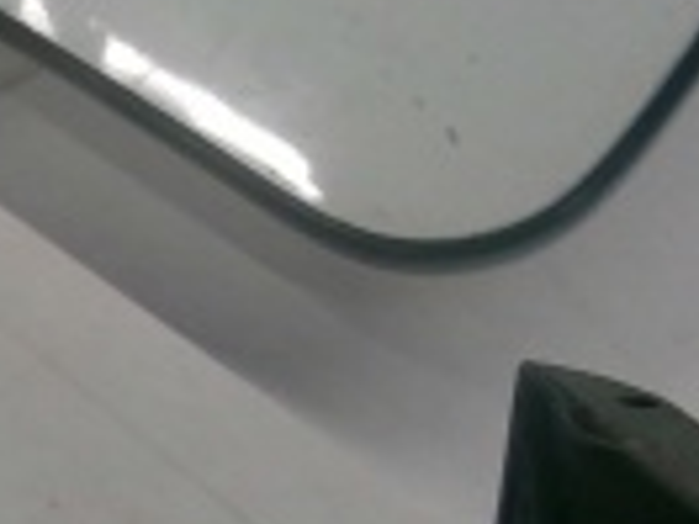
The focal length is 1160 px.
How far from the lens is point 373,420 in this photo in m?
0.188

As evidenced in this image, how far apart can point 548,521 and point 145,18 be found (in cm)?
11.7

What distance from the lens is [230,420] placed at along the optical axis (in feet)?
0.590

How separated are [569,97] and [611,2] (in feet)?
0.047

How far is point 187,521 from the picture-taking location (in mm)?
164

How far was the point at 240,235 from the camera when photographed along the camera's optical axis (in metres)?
0.212

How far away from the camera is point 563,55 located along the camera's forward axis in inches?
6.84

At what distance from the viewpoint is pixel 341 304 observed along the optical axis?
0.206 metres

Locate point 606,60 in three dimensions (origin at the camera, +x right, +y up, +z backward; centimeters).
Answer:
(3.3, 2.7, -17.3)

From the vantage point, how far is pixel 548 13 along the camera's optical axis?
0.176 m

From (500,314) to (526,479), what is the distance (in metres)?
0.118

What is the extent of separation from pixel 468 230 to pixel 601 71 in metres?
0.027

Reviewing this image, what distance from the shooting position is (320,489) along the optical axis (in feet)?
0.575

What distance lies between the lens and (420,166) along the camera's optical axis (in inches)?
6.80

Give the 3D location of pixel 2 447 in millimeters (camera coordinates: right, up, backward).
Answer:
(-51, -27, -164)

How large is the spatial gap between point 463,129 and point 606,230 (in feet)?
0.256

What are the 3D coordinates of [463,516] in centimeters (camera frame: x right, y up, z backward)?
(1.6, -3.9, -18.0)
